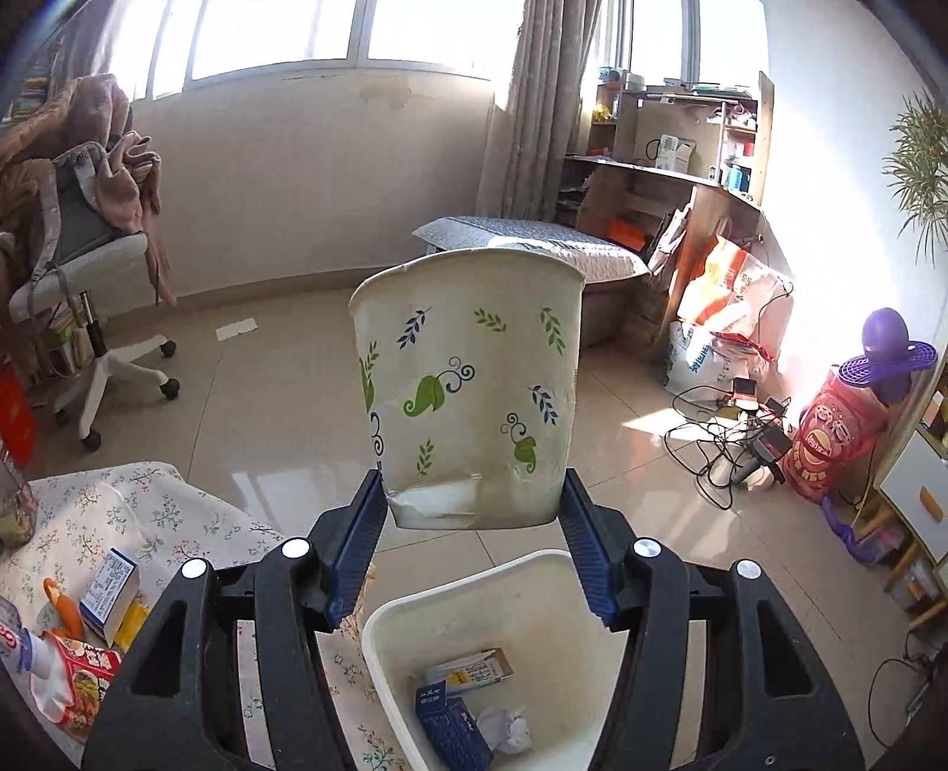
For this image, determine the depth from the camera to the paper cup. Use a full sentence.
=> The z-distance from the camera to the paper cup is 0.096 metres.
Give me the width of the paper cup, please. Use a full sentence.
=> To grasp the paper cup, the gripper must open about 0.064 metres.
